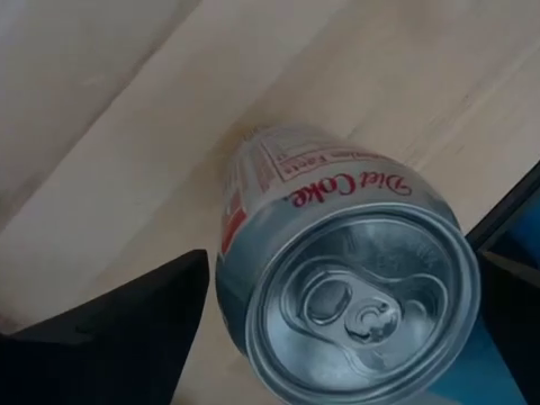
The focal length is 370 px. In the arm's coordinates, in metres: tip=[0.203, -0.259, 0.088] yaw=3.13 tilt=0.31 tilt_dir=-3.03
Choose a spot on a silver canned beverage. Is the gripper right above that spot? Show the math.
Silver canned beverage: at (348, 270)
Where the gripper would land: (347, 269)
Offset right in the picture ≈ -0.011 m
Offset up in the picture ≈ 0.015 m
Picture right, in the arm's axes = (cos(yaw), sin(yaw)) = (cos(3.13), sin(3.13)) = (-1.000, 0.012)
Picture up, in the arm's axes = (-sin(yaw), cos(yaw)) = (-0.012, -1.000)
Move = offset right · picture right + offset up · picture up = -0.011 · (-1.000, 0.012) + 0.015 · (-0.012, -1.000) = (0.011, -0.015) m
New position = tip + move = (0.203, -0.259) + (0.011, -0.015) = (0.214, -0.274) m
Length of the move = √(0.011² + (-0.015)²) = 0.019 m
Lined up (within 0.02 m)? 0.019 < 0.02, so yes
